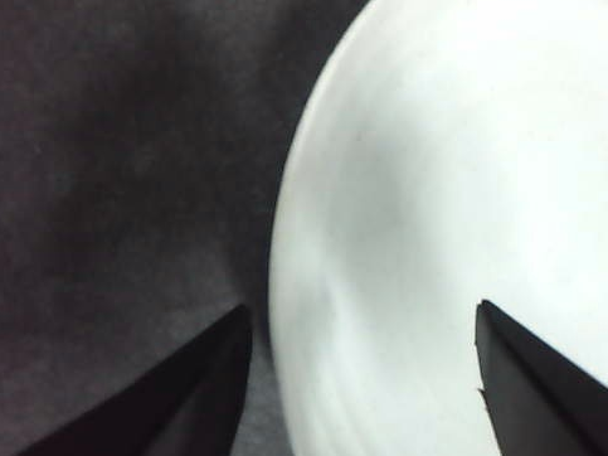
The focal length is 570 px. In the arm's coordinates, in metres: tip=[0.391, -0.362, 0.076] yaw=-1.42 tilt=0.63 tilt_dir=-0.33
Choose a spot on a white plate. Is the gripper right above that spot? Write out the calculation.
White plate: pixel (528, 134)
Spot straight below the gripper: (329, 314)
Error right in the picture ≈ 0.069 m
Error up in the picture ≈ 0.057 m
Picture right, in the arm's axes = (cos(yaw), sin(yaw)) = (cos(-1.42), sin(-1.42)) = (0.150, -0.989)
Picture up, in the arm's axes = (-sin(yaw), cos(yaw)) = (0.989, 0.150)
Move = error right * picture right + error up * picture up = 0.069 * (0.150, -0.989) + 0.057 * (0.989, 0.150) = (0.067, -0.060) m
Target = tip + move = (0.391, -0.362) + (0.067, -0.060) = (0.458, -0.422) m
Distance to move = sqrt(0.067^2 + (-0.060)^2) = 0.090 m
Lined up (within 0.02 m)? 0.090 >= 0.02, so no
